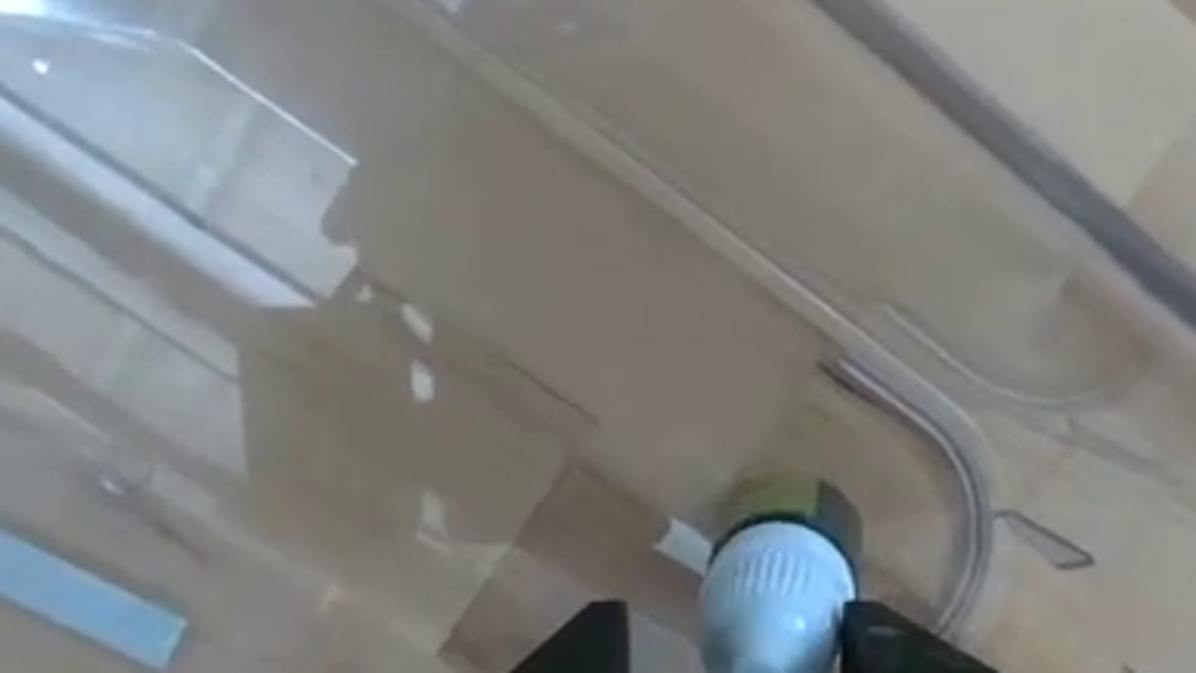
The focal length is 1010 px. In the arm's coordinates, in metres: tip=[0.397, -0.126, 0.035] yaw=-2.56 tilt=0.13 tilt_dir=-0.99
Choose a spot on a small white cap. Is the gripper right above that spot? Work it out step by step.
Small white cap: at (779, 572)
Where the gripper would land: (745, 636)
Error right in the image ≈ 0.004 m
Error up in the image ≈ 0.006 m
Image right, in the arm's axes = (cos(yaw), sin(yaw)) = (cos(-2.56), sin(-2.56)) = (-0.836, -0.549)
Image up, in the arm's axes = (-sin(yaw), cos(yaw)) = (0.549, -0.836)
Move = error right × image right + error up × image up = 0.004 × (-0.836, -0.549) + 0.006 × (0.549, -0.836) = (0.000, -0.007) m
Target = tip + move = (0.397, -0.126) + (0.000, -0.007) = (0.397, -0.133) m
Distance to move = √(0.000² + (-0.007)²) = 0.007 m
Lined up (within 0.02 m)? 0.007 < 0.02, so yes
